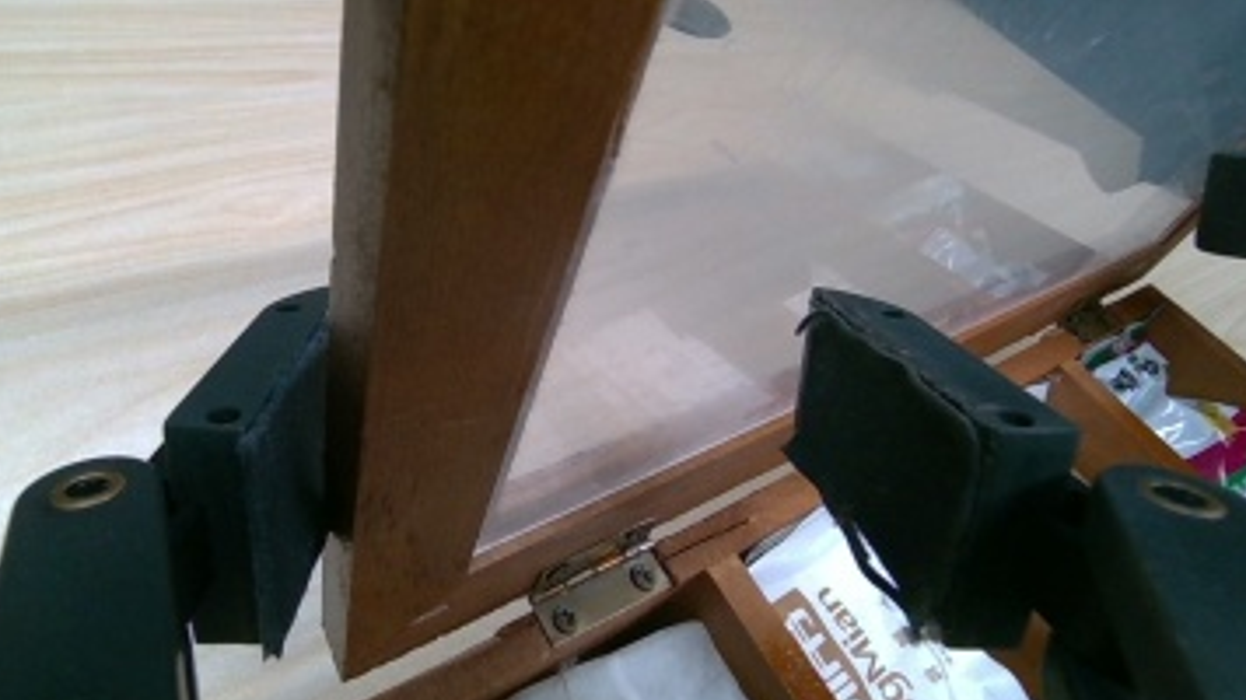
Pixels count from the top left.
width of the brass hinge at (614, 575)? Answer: 0.010 m.
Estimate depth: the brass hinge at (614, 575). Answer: 0.127 m.
